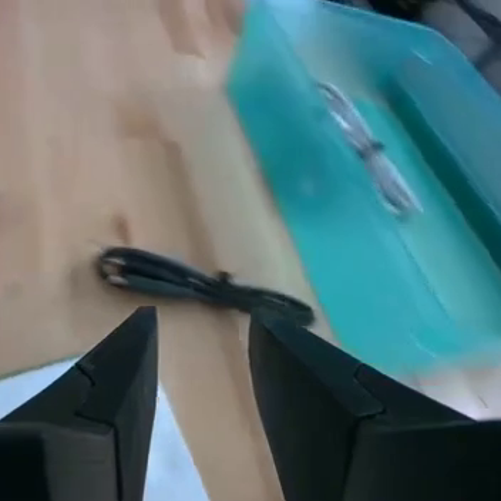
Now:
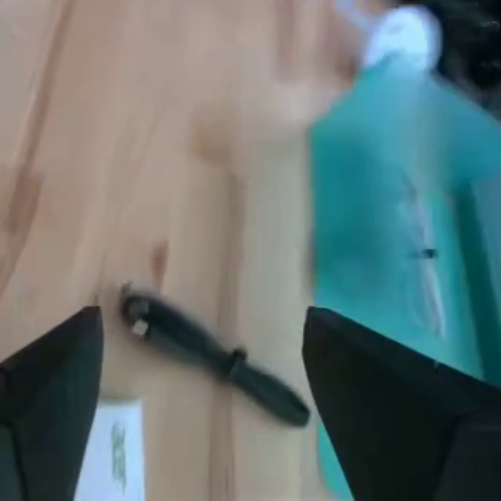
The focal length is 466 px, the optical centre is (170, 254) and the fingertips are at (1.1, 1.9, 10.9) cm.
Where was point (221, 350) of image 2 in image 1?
[205, 279]
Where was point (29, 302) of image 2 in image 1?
[13, 293]
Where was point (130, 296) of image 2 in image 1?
[102, 259]
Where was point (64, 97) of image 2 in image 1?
out of view
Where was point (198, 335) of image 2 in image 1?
[177, 271]
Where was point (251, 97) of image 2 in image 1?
[158, 75]
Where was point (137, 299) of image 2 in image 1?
[108, 257]
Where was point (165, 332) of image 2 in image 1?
[145, 277]
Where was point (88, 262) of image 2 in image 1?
[57, 247]
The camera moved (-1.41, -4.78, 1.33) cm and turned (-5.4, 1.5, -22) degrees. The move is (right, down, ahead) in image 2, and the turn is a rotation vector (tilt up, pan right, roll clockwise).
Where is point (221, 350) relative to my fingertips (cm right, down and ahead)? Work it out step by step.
Match in image 1: (205, 279)
Lens distortion: small
Corrected for the turn = (205, 279) rotated by (5.4, -1.5, 22) degrees = (189, 245)
Disparity in y = 245 - 350 = -105 px
Pixels from centre = 245 - 254 = -9 px
Depth = (focal length * move down - pixels from centre * move ahead) / disparity = (466 * (-4.78) - (-9) * 1.33) / (-105) = (-2227.48 - (-11.97)) / (-105) = -2215.51 / (-105) = 21.1 cm
Right of the camera = (x - centre x) * depth / focal length = (221 - 170) * 21.1 / 466 = 2.3 cm
Down from the camera = (y - centre y) * depth / focal length = (350 - 254) * 21.1 / 466 = 4.3 cm
From the fingertips = (right, down, depth) - fingertips = (2.3, 4.3, 21.1) - (1.1, 1.9, 10.9) = (1.2, 2.4, 10.2) cm
Would the fingertips close on that exact spot? no
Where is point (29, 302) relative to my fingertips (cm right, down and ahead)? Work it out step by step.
Match in image 1: (13, 293)
Lens distortion: small
Corrected for the turn = (13, 293) rotated by (5.4, -1.5, 22) degrees = (4, 186)
Disparity in y = 186 - 302 = -116 px
Pixels from centre = 186 - 254 = -68 px
Depth = (focal length * move down - pixels from centre * move ahead) / disparity = (466 * (-4.78) - (-68) * 1.33) / (-116) = (-2227.48 - (-90.44)) / (-116) = -2137.04 / (-116) = 18.4 cm
Right of the camera = (x - centre x) * depth / focal length = (29 - 170) * 18.4 / 466 = -5.6 cm
Down from the camera = (y - centre y) * depth / focal length = (302 - 254) * 18.4 / 466 = 1.9 cm
From the fingertips = (right, down, depth) - fingertips = (-5.6, 1.9, 18.4) - (1.1, 1.9, 10.9) = (-6.7, 0.0, 7.5) cm
Would the fingertips close on that exact spot? no
